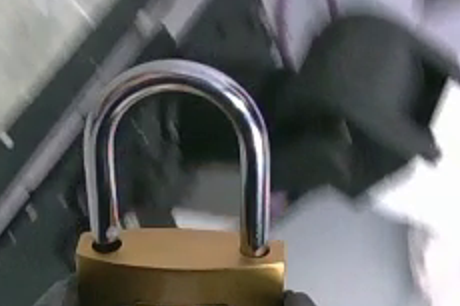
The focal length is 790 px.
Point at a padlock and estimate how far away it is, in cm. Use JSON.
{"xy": [181, 303], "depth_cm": 13.7}
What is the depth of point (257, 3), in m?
0.50
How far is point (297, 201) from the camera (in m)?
0.41
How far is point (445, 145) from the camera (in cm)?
36.6
